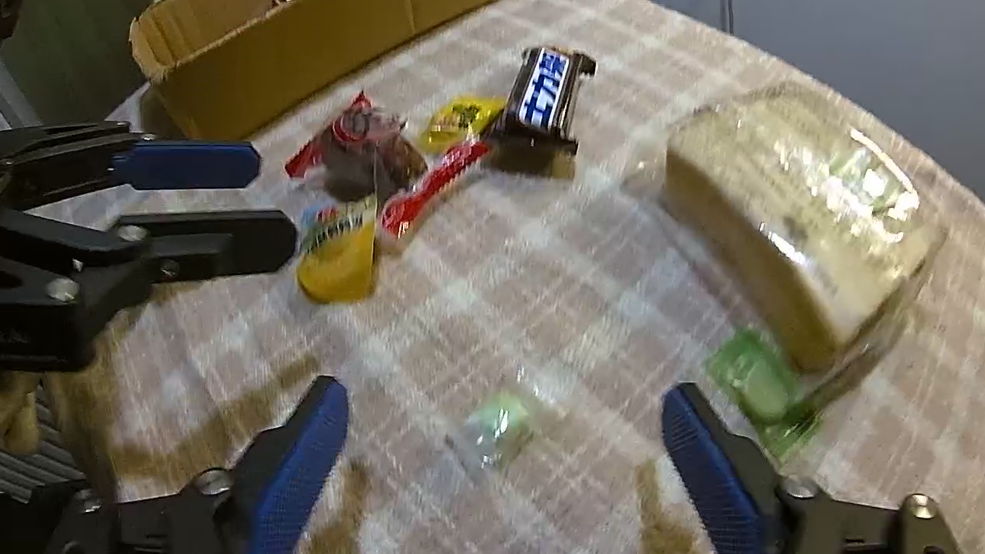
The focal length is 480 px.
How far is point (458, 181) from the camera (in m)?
0.207
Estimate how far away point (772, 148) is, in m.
0.160
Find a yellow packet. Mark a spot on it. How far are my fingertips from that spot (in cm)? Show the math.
Where the fingertips would meet: at (504, 392), depth ≈ 12.9 cm
Yellow packet: at (335, 268), depth ≈ 16.6 cm
Forward = object depth - fingertip depth = 16.6 - 12.9 = 3.7 cm
Right of the fingertips ≈ -6.1 cm
Down from the fingertips ≈ -3.4 cm
Straight-line distance = √(forward² + right² + down²) = √(3.7² + (-6.1)² + (-3.4)²) = 7.9 cm
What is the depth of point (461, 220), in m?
0.195
